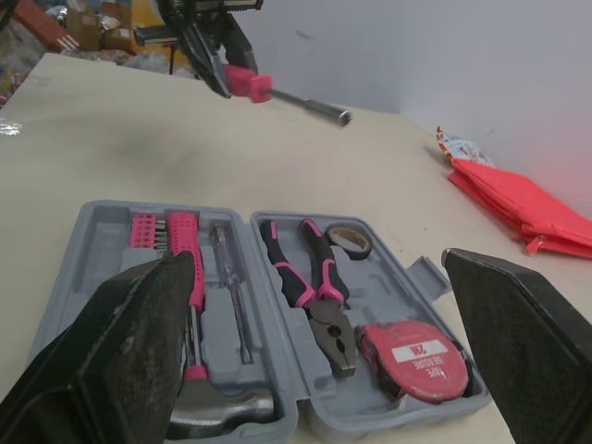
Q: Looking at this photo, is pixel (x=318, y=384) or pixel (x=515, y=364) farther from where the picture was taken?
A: Pixel (x=318, y=384).
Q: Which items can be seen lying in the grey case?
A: Pliers, a tape measure, a hammer, screwdrivers, bits and a roll of tape.
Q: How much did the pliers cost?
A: The photo doesn't show what the pliers cost, so I can't tell.
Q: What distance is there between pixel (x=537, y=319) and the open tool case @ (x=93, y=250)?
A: 25.2 centimetres.
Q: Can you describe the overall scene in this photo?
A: An open grey case of hand tools lies on a pale tabletop, with several of the tools in pink and black. Above it, another robot gripper holds a tool with a pink handle and a metal shaft. A folded red item lies on the table to the right, and dark gripper fingers show at the lower edges.
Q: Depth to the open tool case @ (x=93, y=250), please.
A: 24.2 centimetres.
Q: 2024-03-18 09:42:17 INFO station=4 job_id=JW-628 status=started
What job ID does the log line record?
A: The log line records the job ID JW-628.
